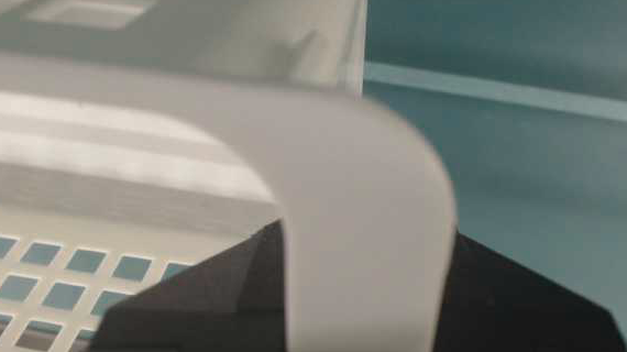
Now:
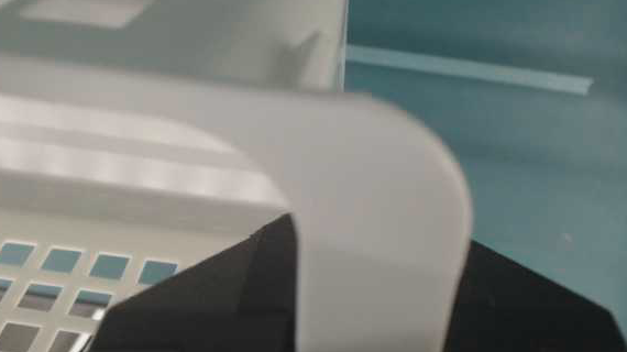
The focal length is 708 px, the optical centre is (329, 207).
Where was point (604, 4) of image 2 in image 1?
out of view
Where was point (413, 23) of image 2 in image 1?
[463, 39]
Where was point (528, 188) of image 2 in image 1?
[595, 236]
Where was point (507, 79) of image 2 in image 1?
[577, 109]
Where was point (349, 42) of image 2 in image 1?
[383, 59]
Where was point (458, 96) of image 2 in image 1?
[515, 126]
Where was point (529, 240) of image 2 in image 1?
[593, 294]
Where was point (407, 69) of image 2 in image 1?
[454, 94]
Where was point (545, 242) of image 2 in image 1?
[612, 298]
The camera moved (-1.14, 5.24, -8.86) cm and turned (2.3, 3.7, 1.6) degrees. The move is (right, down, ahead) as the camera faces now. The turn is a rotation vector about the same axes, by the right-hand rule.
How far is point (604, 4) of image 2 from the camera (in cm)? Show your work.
Match in image 1: out of view, so can't triangulate
Depth by eye ≈ 52.2 cm
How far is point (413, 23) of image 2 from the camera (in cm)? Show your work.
Match in image 1: (463, 39)
Lens distortion: small
Corrected for the turn = (463, 39) rotated by (-2.3, -3.7, -1.6) degrees = (411, 67)
Shift in y = 67 − 23 = 44 px
Pixels from centre = 67 − 207 = -140 px
Depth = (focal length × move down − pixels from centre × move ahead) / shift = (708 × 5.24 − (-140) × (-8.86)) / 44 = (3709.92 − 1240.4) / 44 = 2469.52 / 44 = 56.1 cm
